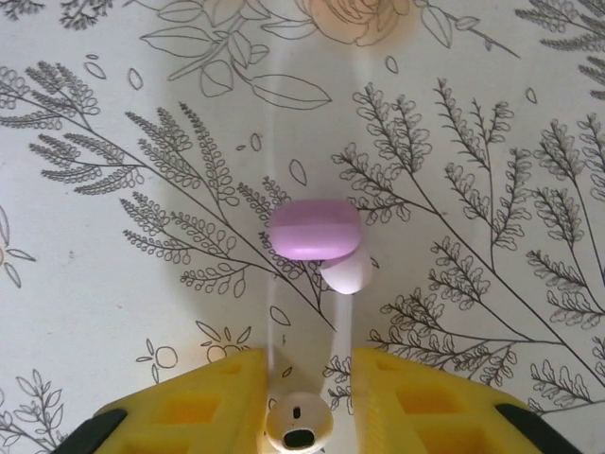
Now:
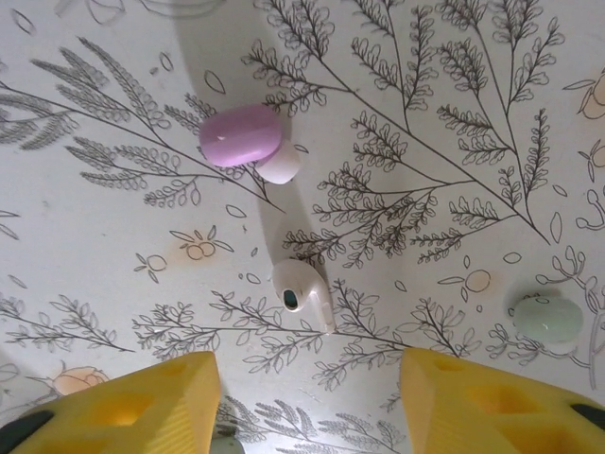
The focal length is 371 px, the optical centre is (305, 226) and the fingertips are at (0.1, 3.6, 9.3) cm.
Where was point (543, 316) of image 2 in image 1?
out of view
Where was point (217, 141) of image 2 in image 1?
[293, 226]
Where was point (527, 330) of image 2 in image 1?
out of view
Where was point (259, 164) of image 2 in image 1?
[325, 265]
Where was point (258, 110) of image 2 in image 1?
[342, 205]
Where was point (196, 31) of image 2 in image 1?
[294, 122]
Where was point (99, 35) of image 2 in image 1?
[200, 105]
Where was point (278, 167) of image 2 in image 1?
[346, 274]
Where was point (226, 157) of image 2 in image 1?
[295, 246]
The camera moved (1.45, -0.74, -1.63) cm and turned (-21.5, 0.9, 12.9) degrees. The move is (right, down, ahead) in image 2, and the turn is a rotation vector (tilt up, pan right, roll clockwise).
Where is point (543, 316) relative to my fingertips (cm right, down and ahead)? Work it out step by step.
Same point in image 1: out of view, so can't triangulate
Depth ~ 12.6 cm
Right of the camera = (x - centre x) * depth / focal length = (543 - 305) * 12.6 / 371 = 8.1 cm
Down from the camera = (y - centre y) * depth / focal length = (316 - 226) * 12.6 / 371 = 3.1 cm
Offset = (right, down, depth) - fingertips = (8.1, 3.1, 12.6) - (0.1, 3.6, 9.3) = (8.0, -0.5, 3.3) cm
Is that point where the fingertips would close? no
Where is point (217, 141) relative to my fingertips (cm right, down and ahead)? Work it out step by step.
Same point in image 1: (293, 226)
Lens distortion: small
With the camera's turn undone = (293, 226) rotated by (21.5, -0.9, -12.9) degrees = (270, 85)
Disparity in y = 85 - 141 = -56 px
Pixels from centre = 85 - 226 = -141 px
Depth = (focal length * move down - pixels from centre * move ahead) / disparity = (371 * (-0.74) - (-141) * (-1.63)) / (-56) = (-274.54 - 229.83) / (-56) = -504.37 / (-56) = 9.0 cm
Right of the camera = (x - centre x) * depth / focal length = (217 - 305) * 9.0 / 371 = -2.1 cm
Down from the camera = (y - centre y) * depth / focal length = (141 - 226) * 9.0 / 371 = -2.1 cm
Offset = (right, down, depth) - fingertips = (-2.1, -2.1, 9.0) - (0.1, 3.6, 9.3) = (-2.2, -5.7, -0.3) cm
Is that point where the fingertips would close? no
